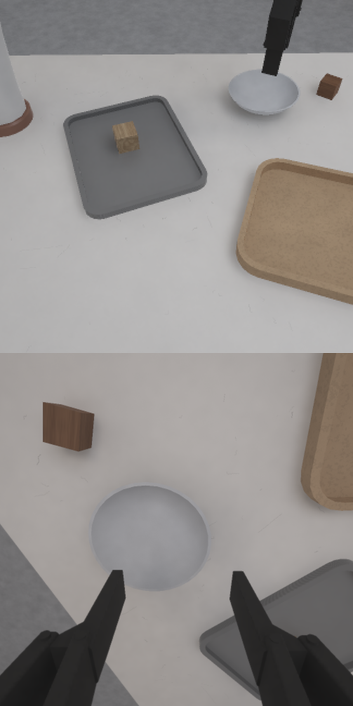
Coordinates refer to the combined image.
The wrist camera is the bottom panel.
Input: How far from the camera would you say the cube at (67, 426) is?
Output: About 18.2 cm.
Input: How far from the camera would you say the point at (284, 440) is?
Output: About 20.8 cm.
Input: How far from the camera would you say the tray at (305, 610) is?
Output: About 28.9 cm.
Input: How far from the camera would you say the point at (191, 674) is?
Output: About 35.9 cm.
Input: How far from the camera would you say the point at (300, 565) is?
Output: About 26.3 cm.
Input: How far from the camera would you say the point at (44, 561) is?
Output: About 27.4 cm.
